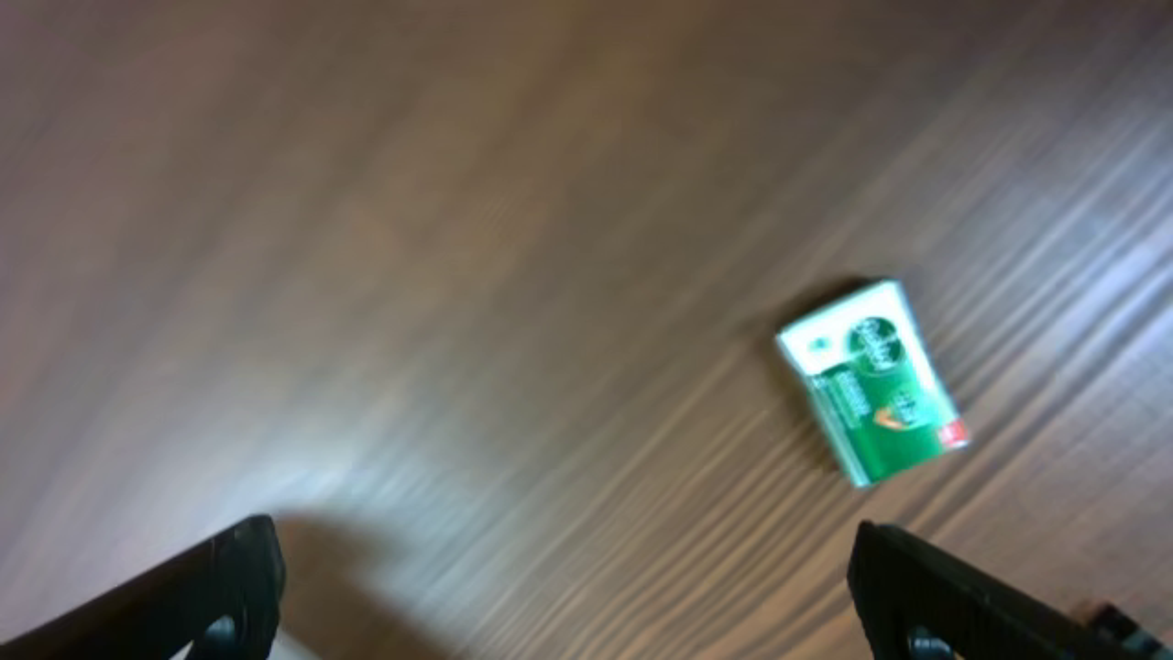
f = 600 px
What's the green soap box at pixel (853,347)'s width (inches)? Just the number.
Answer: 2.2
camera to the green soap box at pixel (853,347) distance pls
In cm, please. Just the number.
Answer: 27.9
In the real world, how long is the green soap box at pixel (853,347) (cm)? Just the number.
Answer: 8.5
